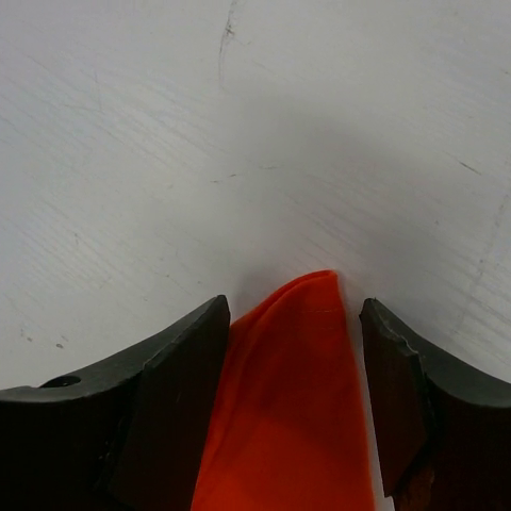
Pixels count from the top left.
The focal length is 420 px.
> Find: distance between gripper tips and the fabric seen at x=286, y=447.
About 0.053 meters.
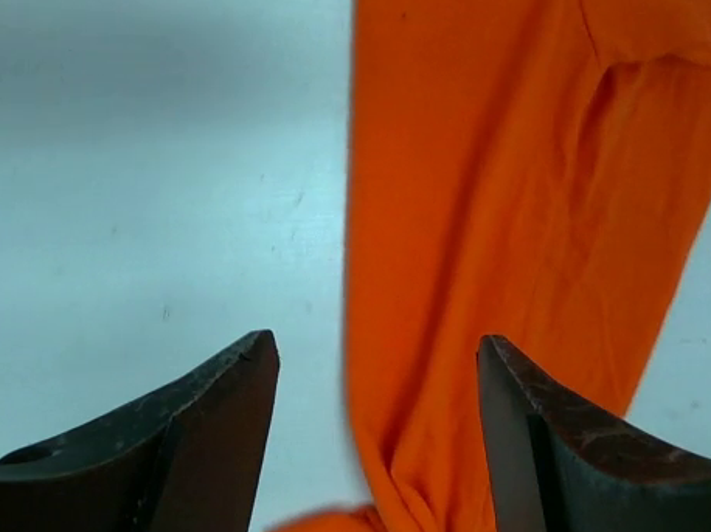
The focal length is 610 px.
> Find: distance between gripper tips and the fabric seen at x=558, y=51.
About 0.192 meters.
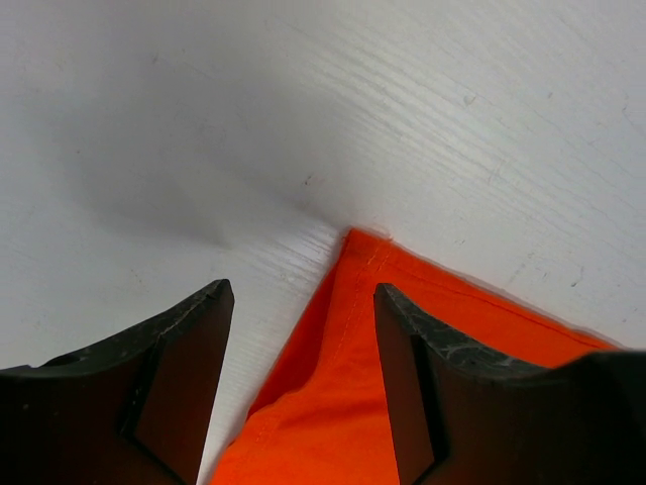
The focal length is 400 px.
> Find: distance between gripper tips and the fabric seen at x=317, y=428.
About 0.113 meters.
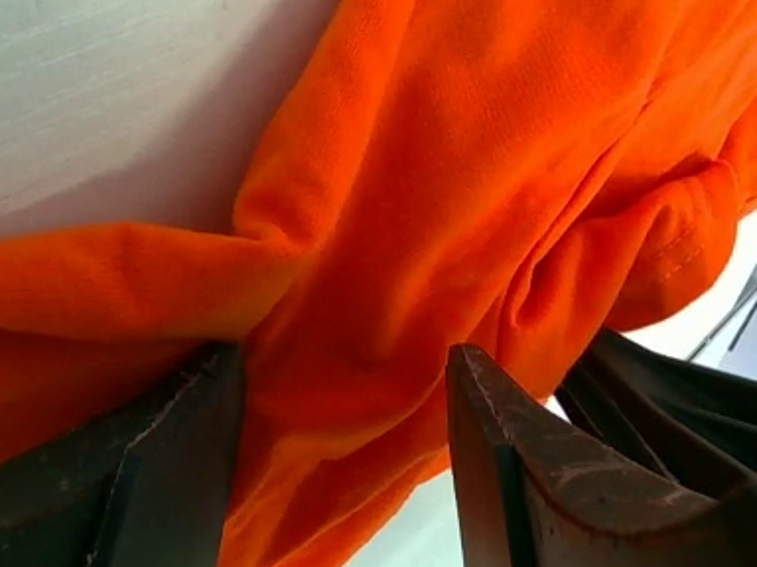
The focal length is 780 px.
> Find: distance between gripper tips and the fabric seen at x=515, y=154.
About 0.051 meters.
